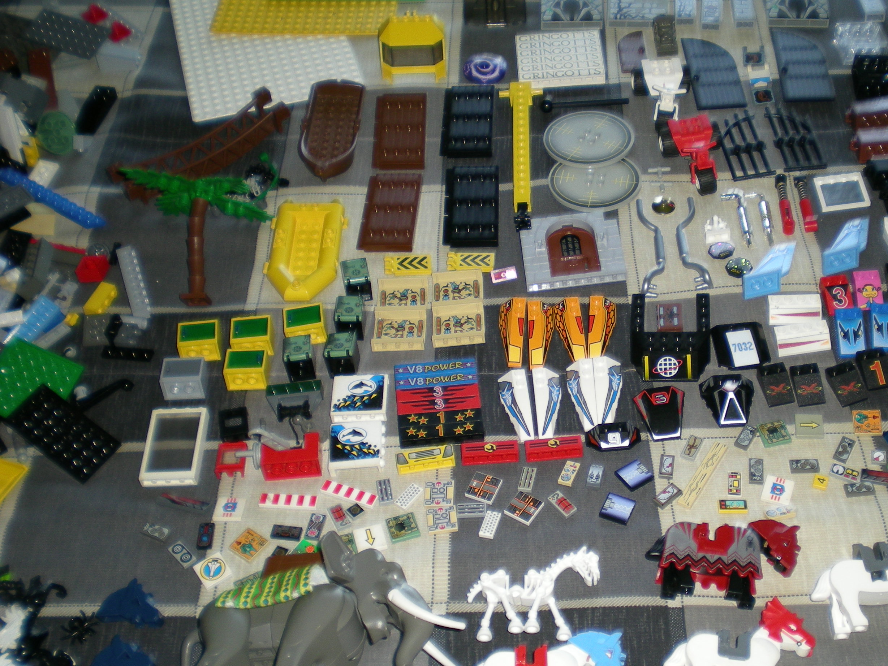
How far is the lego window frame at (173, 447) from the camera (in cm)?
70.7
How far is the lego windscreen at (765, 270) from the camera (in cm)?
79.0
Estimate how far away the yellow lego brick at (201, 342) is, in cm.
75.6
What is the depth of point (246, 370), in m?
0.733
